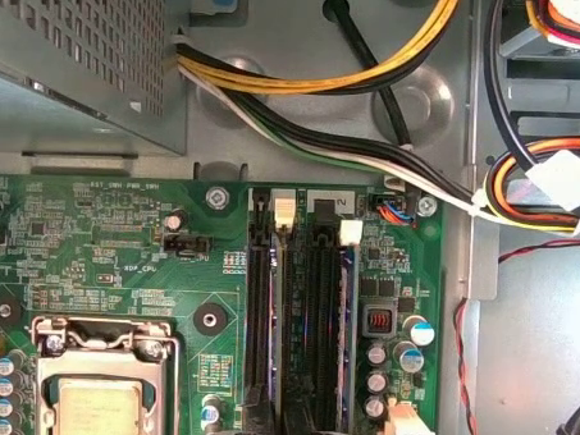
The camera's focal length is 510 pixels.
the CPU socket at (100, 420) distance from lens (cm): 17.3
farther one between the surface at (87, 36) and the motherboard at (92, 266): motherboard at (92, 266)
the surface at (552, 431) camera depth (cm): 20.4
line length the motherboard at (92, 266) to the surface at (87, 36) (cm): 10.9
